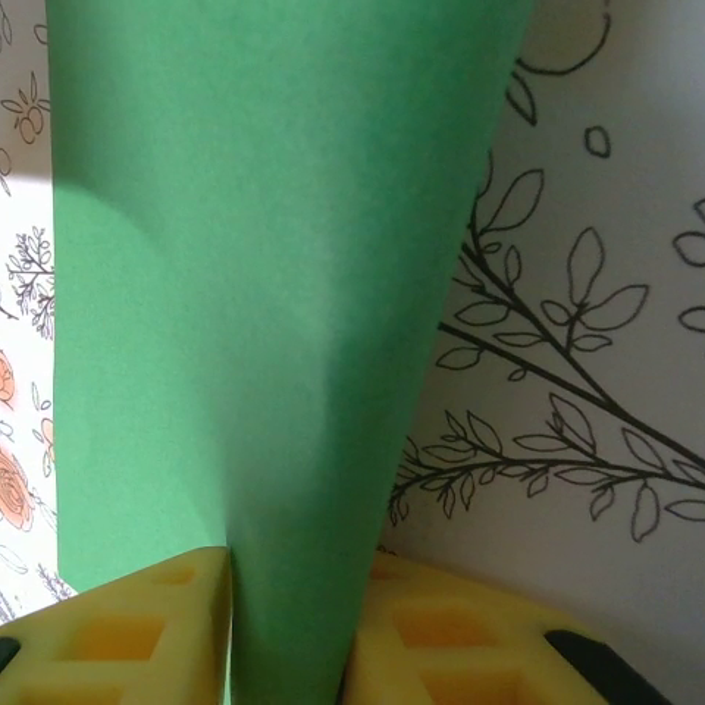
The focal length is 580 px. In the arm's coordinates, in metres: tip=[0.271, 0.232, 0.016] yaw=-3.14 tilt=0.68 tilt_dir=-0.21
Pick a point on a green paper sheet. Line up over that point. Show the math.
Green paper sheet: at (269, 160)
Spot straight below the gripper: (279, 570)
Error right in the image ~ 0.001 m
Error up in the image ~ 0.064 m
Image right, in the arm's axes = (cos(yaw), sin(yaw)) = (cos(-3.14), sin(-3.14)) = (-1.000, -0.002)
Image up, in the arm's axes = (-sin(yaw), cos(yaw)) = (0.002, -1.000)
Move = error right * image right + error up * image up = 0.001 * (-1.000, -0.002) + 0.064 * (0.002, -1.000) = (-0.001, -0.064) m
New position = tip + move = (0.271, 0.232) + (-0.001, -0.064) = (0.270, 0.168) m
Distance to move = sqrt((-0.001)**2 + (-0.064)**2) = 0.064 m
Lined up to begin with (within 0.02 m)? 0.064 >= 0.02, so no
